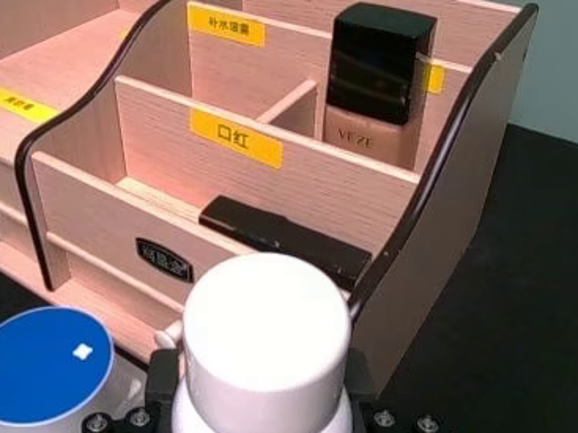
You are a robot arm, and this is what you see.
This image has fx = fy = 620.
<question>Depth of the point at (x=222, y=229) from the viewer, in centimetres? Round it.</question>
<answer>Roughly 28 centimeters from the viewpoint.</answer>
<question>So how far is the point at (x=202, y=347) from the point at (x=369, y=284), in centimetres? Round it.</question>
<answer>10 centimeters</answer>
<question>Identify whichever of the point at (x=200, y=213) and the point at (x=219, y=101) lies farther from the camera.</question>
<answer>The point at (x=219, y=101) is further.</answer>
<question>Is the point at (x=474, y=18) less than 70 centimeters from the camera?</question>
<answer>yes</answer>
